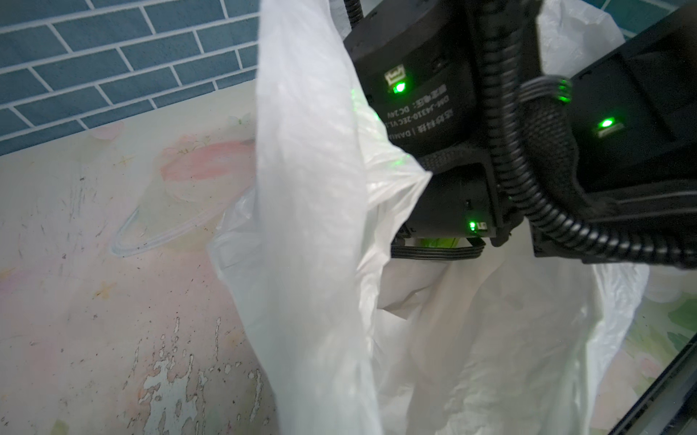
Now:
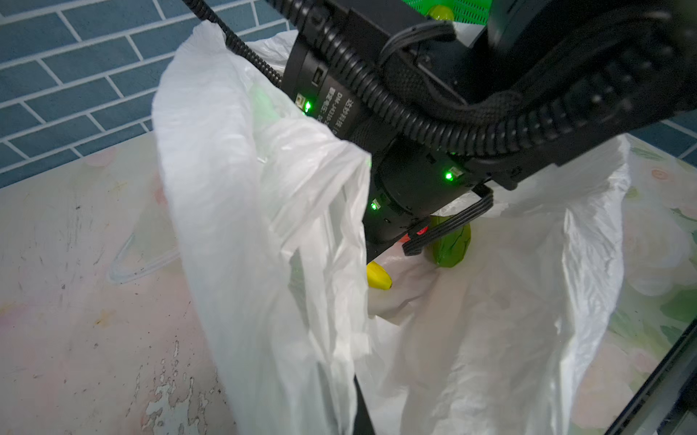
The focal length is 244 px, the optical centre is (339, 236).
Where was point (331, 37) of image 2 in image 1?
moved
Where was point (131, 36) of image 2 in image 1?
[145, 8]
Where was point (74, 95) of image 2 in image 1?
[84, 64]
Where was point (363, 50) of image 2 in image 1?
moved
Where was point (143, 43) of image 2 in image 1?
[157, 16]
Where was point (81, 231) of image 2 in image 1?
[84, 203]
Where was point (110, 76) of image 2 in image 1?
[121, 48]
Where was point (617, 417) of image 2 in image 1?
[620, 420]
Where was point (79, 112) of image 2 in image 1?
[87, 83]
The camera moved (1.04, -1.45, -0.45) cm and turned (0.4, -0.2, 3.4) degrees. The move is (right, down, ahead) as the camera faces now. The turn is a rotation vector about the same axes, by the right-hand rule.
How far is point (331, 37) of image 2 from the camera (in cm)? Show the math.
Match in image 1: it moved, so can't triangulate
Estimated depth ≈ 8.6 cm
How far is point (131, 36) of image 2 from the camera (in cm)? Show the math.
Match in image 1: (145, 8)
Lens distortion: small, but non-square pixels can throw off triangulation
Estimated depth ≈ 39.8 cm
